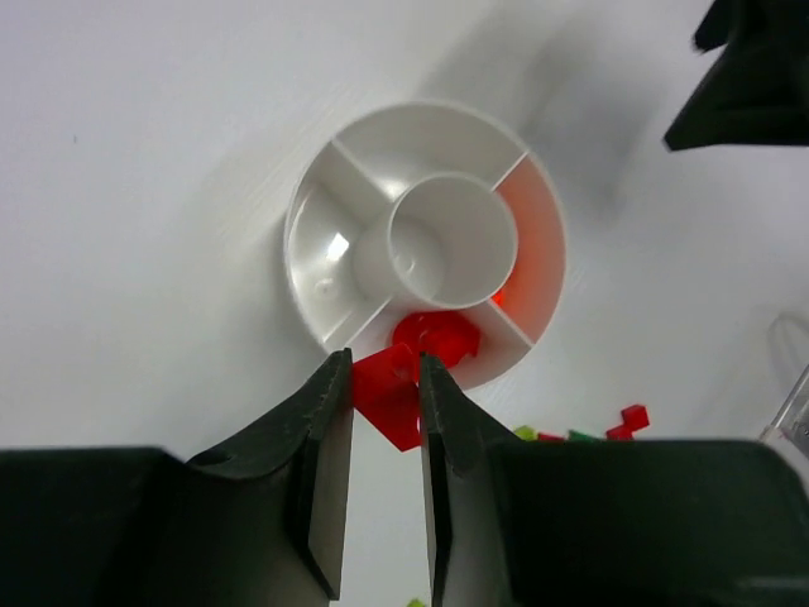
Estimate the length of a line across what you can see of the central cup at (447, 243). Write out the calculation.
Actual size ≈ 7.2 cm
Opposite edges: (385, 299), (500, 198)
Apparent size = √((500 − 385)² + (299 − 198)²) = 153 px
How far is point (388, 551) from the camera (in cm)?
32.8
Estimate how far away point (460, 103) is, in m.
0.35
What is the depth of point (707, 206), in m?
0.41
